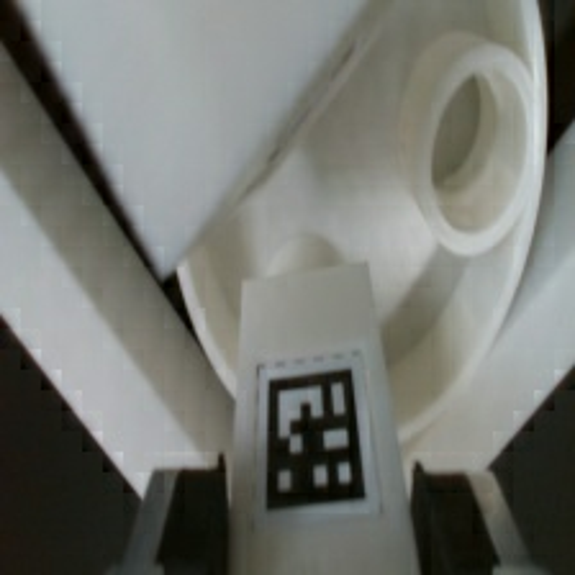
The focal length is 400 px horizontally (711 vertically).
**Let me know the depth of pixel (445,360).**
13.4 cm

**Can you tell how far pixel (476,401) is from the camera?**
13.0 cm

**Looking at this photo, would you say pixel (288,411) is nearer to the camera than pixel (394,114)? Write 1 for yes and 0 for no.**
1

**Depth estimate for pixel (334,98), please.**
12.8 cm

